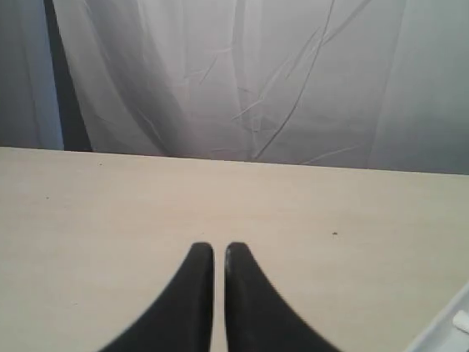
Please give the three-axis offset from the jaws to the white tray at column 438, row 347. Use a full sentence.
Answer:
In the end effector's own frame, reaching the white tray takes a move of 216mm to the right, 241mm down and 215mm forward.
